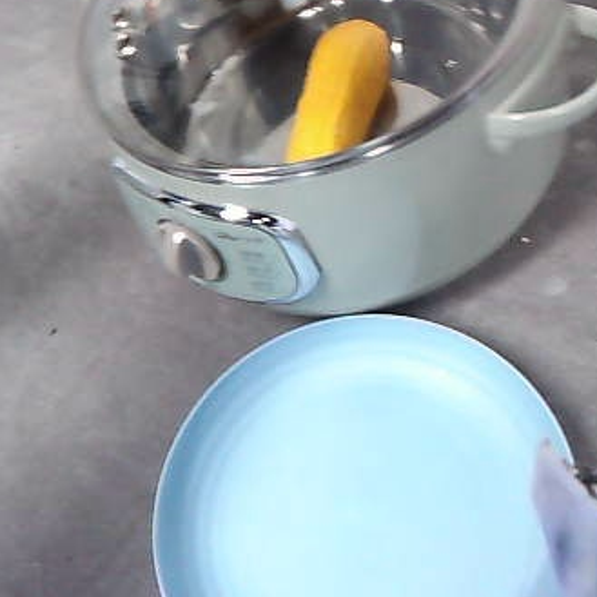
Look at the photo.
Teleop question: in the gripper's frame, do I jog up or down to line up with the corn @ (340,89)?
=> up
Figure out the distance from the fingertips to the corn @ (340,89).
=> approx 32.8 cm
